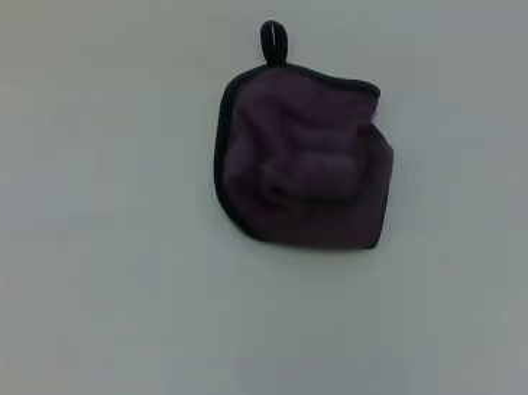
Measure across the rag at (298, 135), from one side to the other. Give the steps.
True size: about 11.7 cm
Edges: (217, 126), (391, 147)
Apparent size = sqrt((391 - 217)^2 + (147 - 126)^2) = 175 px
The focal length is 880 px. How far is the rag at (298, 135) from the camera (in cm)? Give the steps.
Depth = focal length * true size / apparent size = 880 * 11.7 / 175 = 58.8 cm
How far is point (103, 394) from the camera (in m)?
0.503
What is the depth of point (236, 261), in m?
0.552
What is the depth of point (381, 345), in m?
0.524
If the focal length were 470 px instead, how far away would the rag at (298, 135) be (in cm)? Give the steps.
Depth = focal length * true size / apparent size = 470 * 11.7 / 175 = 31.4 cm
